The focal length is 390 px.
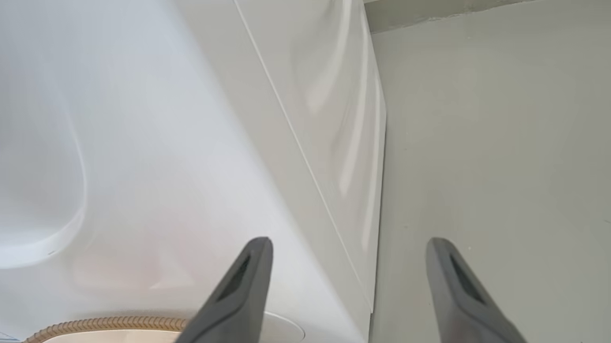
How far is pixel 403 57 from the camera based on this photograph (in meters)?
0.806

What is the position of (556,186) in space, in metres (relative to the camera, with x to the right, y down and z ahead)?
(0.326, 0.019, 0.473)

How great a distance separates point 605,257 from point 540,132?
218 millimetres

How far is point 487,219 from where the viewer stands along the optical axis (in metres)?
0.476

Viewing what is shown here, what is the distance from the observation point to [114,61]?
0.591ft

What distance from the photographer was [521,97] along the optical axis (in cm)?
61.2

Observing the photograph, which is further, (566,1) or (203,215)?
(566,1)

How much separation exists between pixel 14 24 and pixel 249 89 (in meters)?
0.113

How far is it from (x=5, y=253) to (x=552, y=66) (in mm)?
796

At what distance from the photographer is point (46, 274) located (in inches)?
14.42

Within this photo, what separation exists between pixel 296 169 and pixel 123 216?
12.3 centimetres

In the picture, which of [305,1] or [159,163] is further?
[305,1]

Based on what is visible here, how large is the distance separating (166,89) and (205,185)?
2.64 inches

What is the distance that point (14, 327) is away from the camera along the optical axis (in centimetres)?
52.1

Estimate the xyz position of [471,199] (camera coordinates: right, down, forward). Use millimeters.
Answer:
(226, 38, 507)

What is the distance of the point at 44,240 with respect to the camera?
1.138 feet

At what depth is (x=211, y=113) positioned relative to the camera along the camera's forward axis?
192 millimetres

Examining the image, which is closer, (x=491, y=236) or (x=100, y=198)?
(x=100, y=198)

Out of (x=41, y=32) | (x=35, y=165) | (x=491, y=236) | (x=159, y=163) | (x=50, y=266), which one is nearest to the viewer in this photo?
(x=41, y=32)

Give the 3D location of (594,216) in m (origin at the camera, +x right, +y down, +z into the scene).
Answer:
(0.343, 0.053, 0.427)

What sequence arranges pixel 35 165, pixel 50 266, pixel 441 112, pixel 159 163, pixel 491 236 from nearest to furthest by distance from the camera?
pixel 159 163 → pixel 35 165 → pixel 50 266 → pixel 491 236 → pixel 441 112

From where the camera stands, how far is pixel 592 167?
1.557ft

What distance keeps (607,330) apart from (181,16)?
444 millimetres
